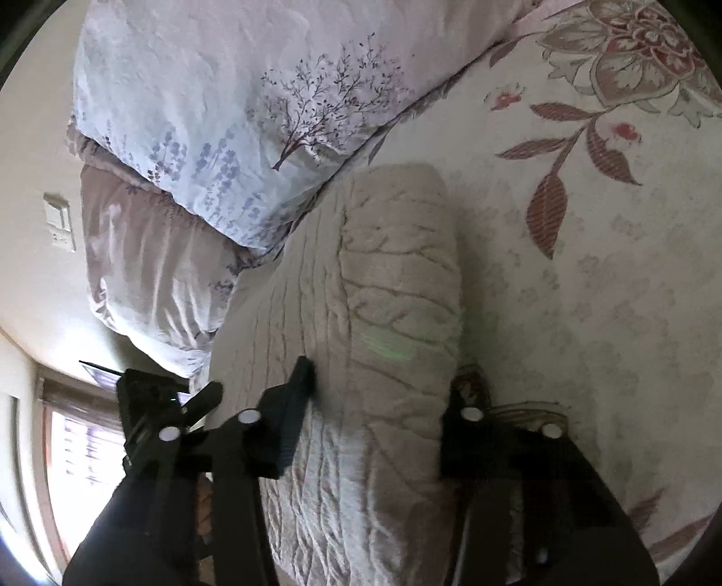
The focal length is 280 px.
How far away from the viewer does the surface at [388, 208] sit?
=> about 108 mm
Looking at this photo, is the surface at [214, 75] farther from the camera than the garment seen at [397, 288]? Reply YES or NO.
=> YES
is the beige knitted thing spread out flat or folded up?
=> folded up
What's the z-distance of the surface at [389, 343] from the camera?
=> about 89 mm
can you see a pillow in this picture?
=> yes, there are pillows on the bed.
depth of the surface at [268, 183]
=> about 236 mm
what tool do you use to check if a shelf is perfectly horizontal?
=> a spirit level
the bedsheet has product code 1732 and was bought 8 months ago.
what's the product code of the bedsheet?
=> the bedsheet's product code is 1732.
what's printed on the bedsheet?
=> it has reddish-brown leaves and flowers on a pale background.
